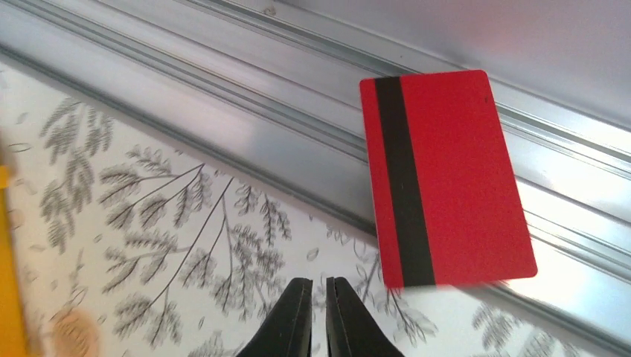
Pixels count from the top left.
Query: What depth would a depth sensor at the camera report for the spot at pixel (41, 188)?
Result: 0.147 meters
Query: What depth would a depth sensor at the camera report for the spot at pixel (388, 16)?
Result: 0.157 meters
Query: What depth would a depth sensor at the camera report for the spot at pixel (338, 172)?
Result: 0.135 meters
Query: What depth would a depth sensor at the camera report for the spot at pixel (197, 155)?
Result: 0.131 meters
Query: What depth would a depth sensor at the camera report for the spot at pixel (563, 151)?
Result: 0.142 meters
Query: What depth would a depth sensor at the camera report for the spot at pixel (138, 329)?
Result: 0.140 meters
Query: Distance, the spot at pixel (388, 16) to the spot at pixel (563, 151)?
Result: 0.103 meters
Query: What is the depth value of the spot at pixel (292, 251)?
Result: 0.122 meters
